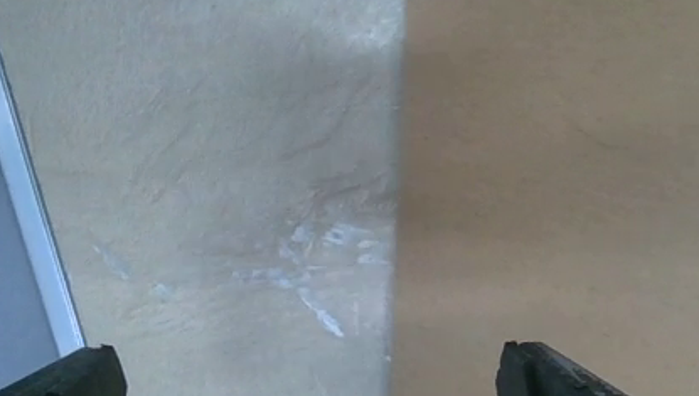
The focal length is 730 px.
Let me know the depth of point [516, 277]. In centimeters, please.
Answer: 19.1 centimeters
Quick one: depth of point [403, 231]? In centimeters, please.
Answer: 19.3 centimeters
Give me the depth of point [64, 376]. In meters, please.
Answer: 0.119 meters
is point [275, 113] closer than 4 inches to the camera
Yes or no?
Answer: no
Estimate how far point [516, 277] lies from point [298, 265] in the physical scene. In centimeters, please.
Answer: 5.9 centimeters
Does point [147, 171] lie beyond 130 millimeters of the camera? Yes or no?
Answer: yes
